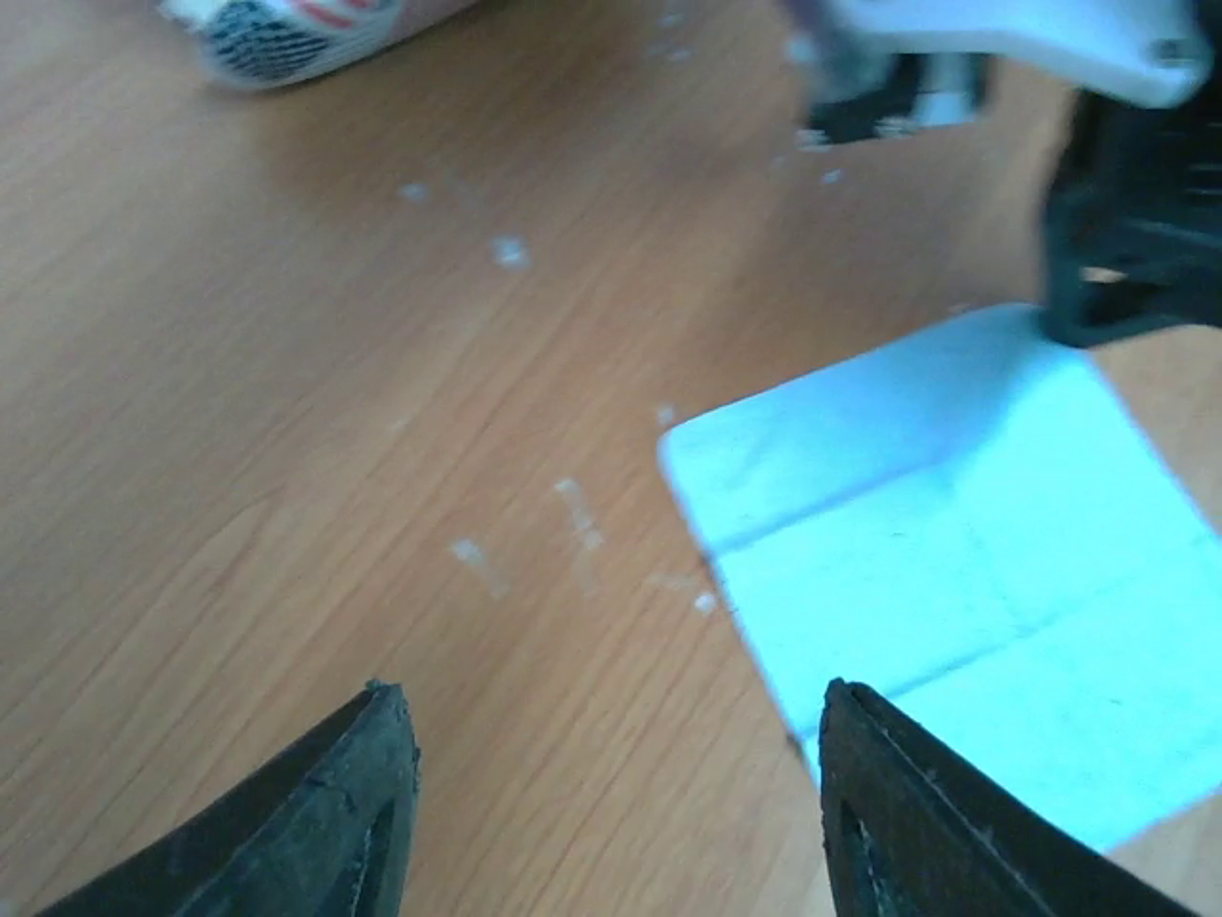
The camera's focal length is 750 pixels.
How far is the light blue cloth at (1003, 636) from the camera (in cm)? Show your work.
Physical size ≈ 13.8 cm
Edge pixels: (867, 354), (1106, 849)
Size in pixels = √((1106 − 867)² + (849 − 354)²) = 550 px
Distance from the camera = focal length × physical size / size in pixels = 750 × 13.8 / 550 = 18.8 cm
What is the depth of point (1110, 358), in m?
0.224
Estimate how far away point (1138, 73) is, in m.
0.129
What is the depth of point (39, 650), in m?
0.184
